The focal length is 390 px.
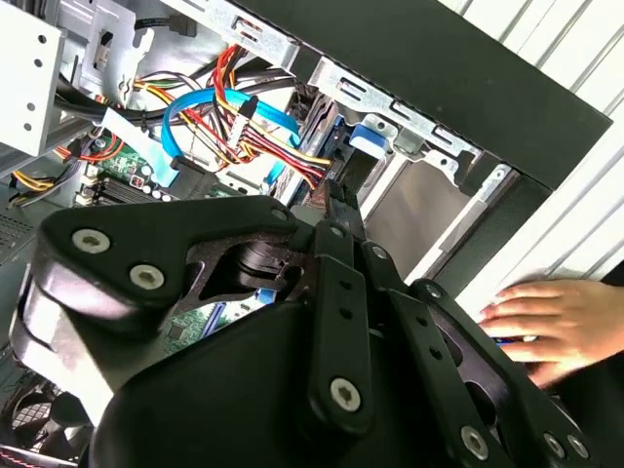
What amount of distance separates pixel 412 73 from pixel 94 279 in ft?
0.45

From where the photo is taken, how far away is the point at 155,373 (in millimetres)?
61

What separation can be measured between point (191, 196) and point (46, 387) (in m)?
0.35

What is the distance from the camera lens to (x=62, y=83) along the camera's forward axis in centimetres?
21.1

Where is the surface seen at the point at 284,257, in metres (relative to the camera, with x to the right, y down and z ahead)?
(-0.008, 0.008, 0.114)

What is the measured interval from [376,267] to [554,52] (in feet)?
0.99

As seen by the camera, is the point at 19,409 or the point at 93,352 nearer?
the point at 93,352

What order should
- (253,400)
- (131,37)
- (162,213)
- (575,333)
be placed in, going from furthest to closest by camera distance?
(575,333)
(131,37)
(162,213)
(253,400)

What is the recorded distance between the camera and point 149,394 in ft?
0.19

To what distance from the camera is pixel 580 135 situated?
0.533 ft

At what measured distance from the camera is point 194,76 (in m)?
0.31

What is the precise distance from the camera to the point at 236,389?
6.5cm

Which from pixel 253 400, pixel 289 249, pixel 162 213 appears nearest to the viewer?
pixel 253 400

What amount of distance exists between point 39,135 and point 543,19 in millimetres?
350

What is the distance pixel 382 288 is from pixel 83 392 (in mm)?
76

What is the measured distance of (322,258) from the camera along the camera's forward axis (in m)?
0.10

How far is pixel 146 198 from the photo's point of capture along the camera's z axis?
0.34 meters

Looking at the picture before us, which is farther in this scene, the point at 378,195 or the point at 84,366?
the point at 378,195

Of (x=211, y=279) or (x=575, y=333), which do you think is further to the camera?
(x=575, y=333)

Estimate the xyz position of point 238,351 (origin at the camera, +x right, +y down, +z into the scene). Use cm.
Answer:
(-1.4, 2.2, 7.2)

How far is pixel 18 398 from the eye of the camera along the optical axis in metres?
0.34

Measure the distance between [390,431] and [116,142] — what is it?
12.68 inches

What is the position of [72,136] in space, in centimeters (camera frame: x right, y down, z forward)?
(-17.1, -6.8, 27.4)
